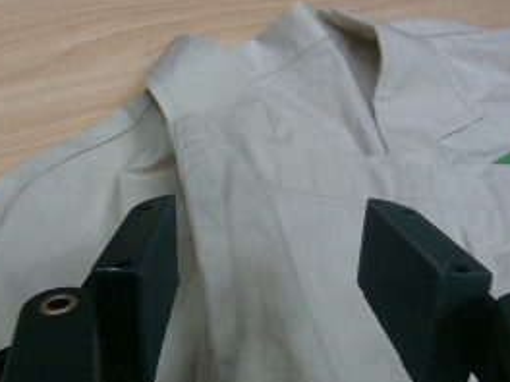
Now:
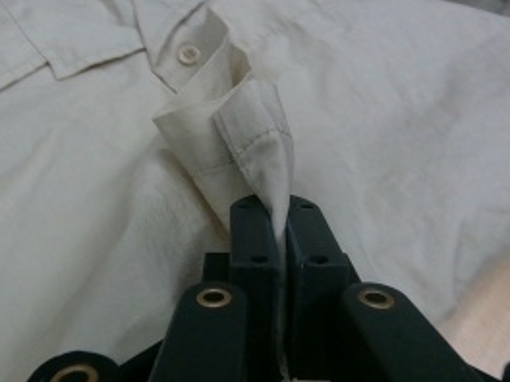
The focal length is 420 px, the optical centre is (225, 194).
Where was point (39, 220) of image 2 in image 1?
out of view
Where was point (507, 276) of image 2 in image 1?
out of view
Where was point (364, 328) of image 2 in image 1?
on the gripper
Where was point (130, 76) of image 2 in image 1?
hidden
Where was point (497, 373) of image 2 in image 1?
out of view
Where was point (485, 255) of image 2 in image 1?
out of view
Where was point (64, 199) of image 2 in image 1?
[330, 378]
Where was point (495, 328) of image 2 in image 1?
out of view
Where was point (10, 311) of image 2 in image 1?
out of view
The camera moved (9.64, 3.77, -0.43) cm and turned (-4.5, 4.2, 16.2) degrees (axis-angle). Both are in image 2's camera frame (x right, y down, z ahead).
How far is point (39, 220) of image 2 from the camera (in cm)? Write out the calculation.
Match in image 1: out of view, so can't triangulate
Depth by eye ~ 14.4 cm
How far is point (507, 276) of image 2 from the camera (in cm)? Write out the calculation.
Match in image 1: out of view, so can't triangulate
Depth by eye ~ 14.3 cm
